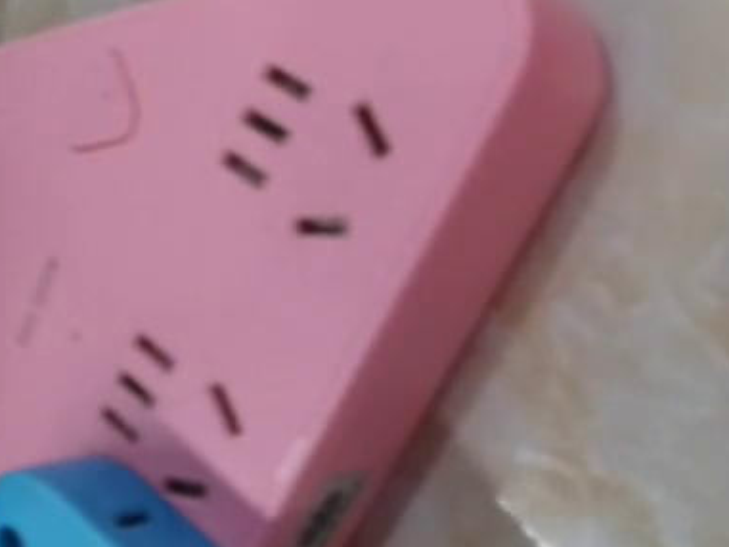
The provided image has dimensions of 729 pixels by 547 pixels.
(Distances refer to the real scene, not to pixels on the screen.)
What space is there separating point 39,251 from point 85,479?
3.8cm

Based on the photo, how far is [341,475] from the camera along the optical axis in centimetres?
12.9

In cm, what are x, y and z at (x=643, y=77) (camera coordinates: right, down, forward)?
(3.8, -2.7, 13.0)

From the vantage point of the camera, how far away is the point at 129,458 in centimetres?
13.5

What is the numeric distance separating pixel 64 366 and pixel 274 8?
61 mm

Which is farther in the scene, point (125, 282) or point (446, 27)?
point (125, 282)

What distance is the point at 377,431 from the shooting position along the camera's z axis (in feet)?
0.425

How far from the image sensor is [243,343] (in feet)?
0.412

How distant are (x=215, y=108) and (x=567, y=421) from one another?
6.4 centimetres

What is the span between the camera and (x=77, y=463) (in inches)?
5.09

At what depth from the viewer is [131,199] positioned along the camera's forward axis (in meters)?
0.136

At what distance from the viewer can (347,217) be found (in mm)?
119

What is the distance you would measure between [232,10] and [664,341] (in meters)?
0.072

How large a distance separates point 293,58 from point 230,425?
1.90 inches

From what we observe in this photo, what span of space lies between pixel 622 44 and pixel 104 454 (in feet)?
0.308

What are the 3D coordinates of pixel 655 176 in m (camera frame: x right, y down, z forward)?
(0.039, -0.013, 0.127)

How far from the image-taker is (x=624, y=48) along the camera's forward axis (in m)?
0.132

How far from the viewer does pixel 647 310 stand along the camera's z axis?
0.126 m

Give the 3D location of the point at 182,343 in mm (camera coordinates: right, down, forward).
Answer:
(-25, 9, 131)
